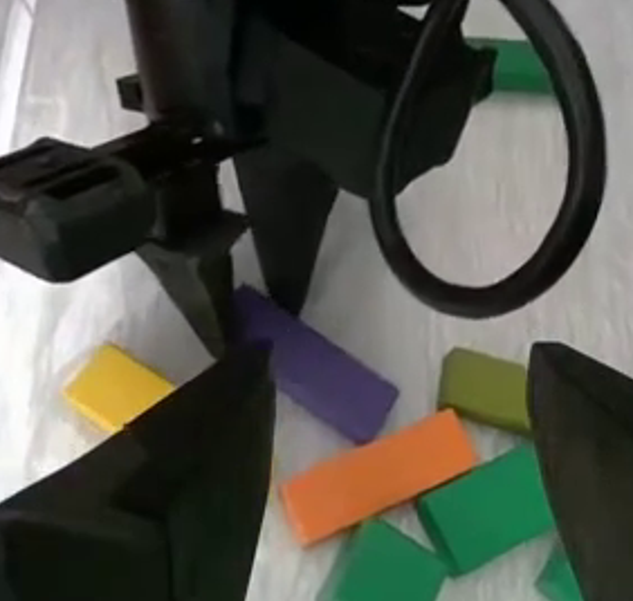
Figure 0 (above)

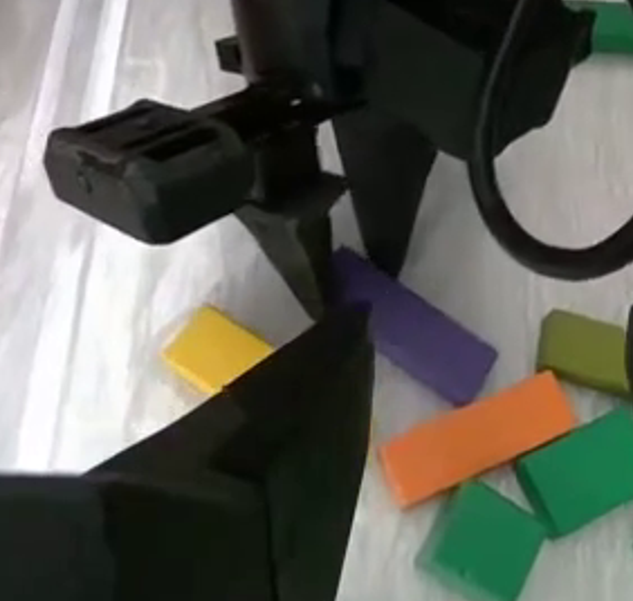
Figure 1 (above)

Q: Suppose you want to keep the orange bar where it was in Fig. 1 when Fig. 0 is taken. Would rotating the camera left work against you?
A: no
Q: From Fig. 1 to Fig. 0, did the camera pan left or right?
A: right
